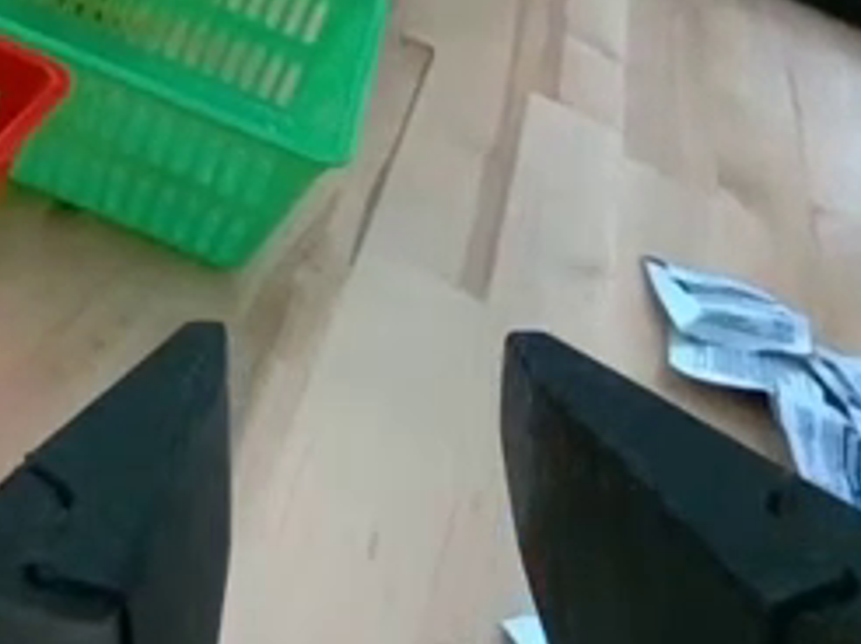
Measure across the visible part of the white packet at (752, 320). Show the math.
Physical span ≈ 6.0 cm
Edge pixels: (654, 293), (809, 337)
Span in pixels = √((809 − 654)² + (337 − 293)²) = 161 px
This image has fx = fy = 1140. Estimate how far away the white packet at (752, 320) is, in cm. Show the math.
Distance from the camera = focal length × physical span ÷ span in pixels = 1140 × 6.0 ÷ 161 = 42.5 cm
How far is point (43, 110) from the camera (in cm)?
28.1
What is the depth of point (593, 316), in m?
0.387
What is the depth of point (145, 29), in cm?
40.9
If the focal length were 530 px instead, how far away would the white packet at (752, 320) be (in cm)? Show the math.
Distance from the camera = focal length × physical span ÷ span in pixels = 530 × 6.0 ÷ 161 = 19.8 cm
